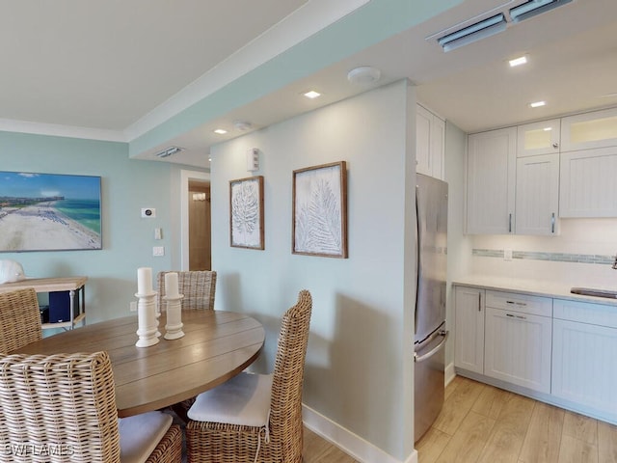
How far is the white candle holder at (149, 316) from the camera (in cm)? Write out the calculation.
Edges: (147, 293), (147, 347)
Real size ~ 30.1 cm
Apparent size = 347 - 293 = 54 px
Focal length ~ 300 px
Distance from the camera = focal length * real size / apparent size = 300 * 30.1 / 54 = 167.2 cm
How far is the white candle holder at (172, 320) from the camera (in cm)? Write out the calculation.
Edges: (174, 295), (174, 340)
Real size ~ 27.0 cm
Apparent size = 340 - 295 = 45 px
Distance from the camera = focal length * real size / apparent size = 300 * 27.0 / 45 = 180.0 cm
